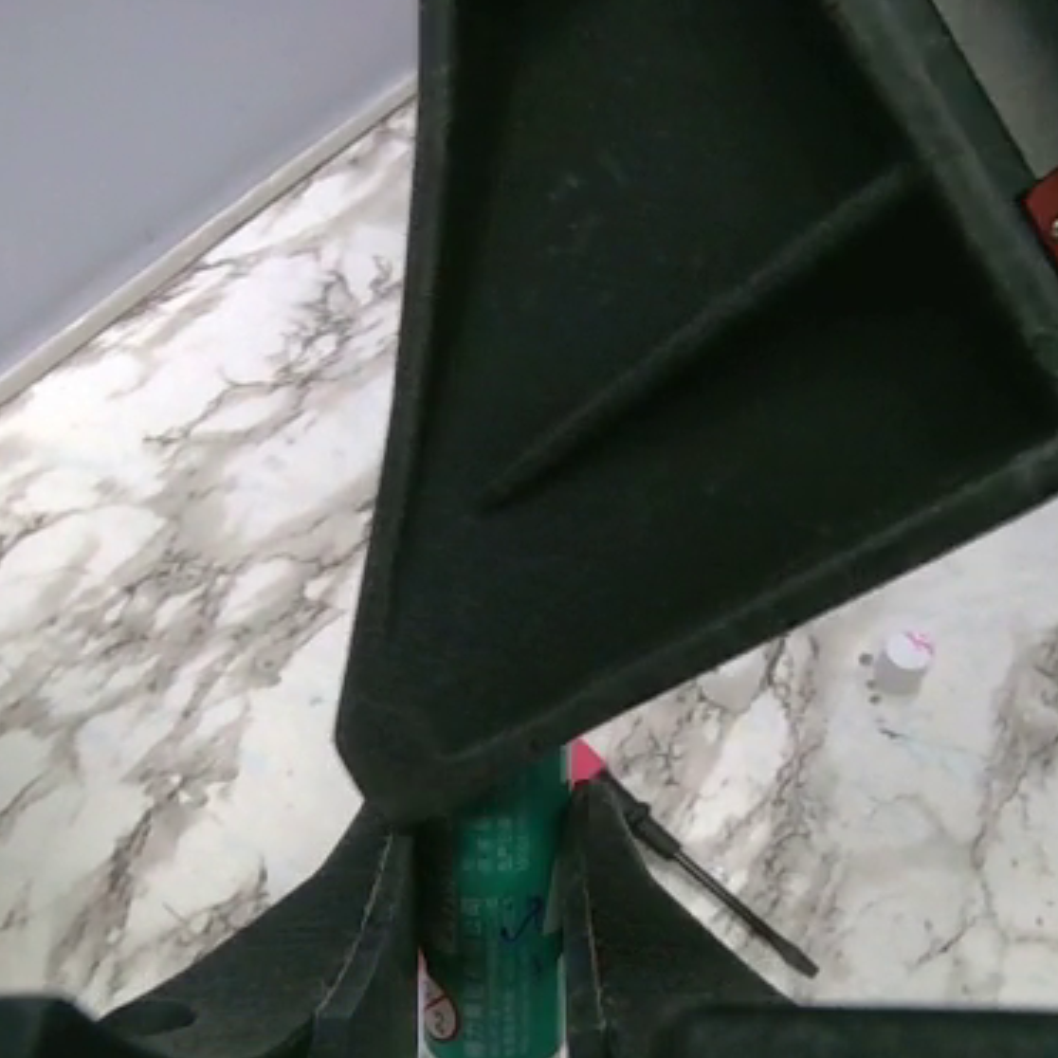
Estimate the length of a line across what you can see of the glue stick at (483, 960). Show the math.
Physical size ≈ 1.0 cm
Opposite edges: (425, 959), (559, 962)
Apparent size = sqrt((559 - 425)^2 + (962 - 959)^2) = 134 px
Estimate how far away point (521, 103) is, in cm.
9.3
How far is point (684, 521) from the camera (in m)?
0.097
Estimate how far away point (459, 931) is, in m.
0.093
